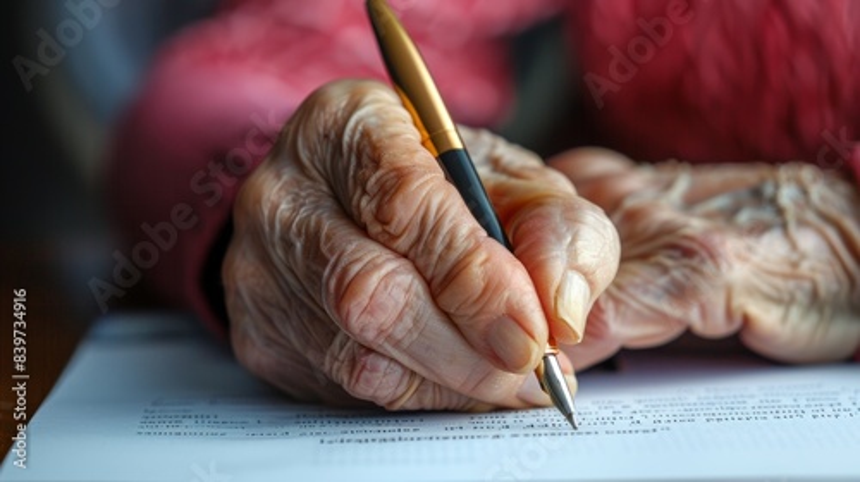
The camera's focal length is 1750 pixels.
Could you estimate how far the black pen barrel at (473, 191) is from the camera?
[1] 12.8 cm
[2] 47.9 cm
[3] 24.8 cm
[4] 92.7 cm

[2]

